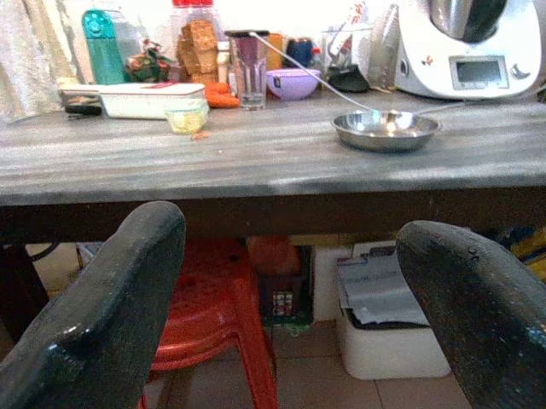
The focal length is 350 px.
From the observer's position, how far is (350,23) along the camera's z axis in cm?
93.0

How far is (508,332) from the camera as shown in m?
0.062

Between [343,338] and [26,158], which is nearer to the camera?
[26,158]

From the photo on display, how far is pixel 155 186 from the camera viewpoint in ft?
1.336

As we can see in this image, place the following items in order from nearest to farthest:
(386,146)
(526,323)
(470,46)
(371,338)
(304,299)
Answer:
(526,323) < (386,146) < (470,46) < (371,338) < (304,299)

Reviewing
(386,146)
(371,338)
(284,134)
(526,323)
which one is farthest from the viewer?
(371,338)

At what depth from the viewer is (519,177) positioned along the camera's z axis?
1.323 feet

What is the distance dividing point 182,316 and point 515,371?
0.595 meters

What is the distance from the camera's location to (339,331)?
3.283 feet

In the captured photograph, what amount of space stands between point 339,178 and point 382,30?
74.4cm

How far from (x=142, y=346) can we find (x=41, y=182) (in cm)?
44.8

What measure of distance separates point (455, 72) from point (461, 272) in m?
0.830

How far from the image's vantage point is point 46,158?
0.514 metres

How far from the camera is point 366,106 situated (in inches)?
30.69

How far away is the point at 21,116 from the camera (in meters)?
0.990

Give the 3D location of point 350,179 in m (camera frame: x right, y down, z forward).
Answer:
(0.090, -0.029, 0.407)

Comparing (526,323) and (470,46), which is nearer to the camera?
(526,323)

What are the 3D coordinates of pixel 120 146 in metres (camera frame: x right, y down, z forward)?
(-0.247, -0.093, 0.554)

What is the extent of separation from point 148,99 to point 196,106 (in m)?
0.161

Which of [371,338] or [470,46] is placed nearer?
[470,46]

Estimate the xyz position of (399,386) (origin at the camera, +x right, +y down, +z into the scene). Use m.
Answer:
(0.350, 0.510, 0.950)

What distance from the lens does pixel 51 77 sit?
0.959 meters

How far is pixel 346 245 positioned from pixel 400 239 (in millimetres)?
907
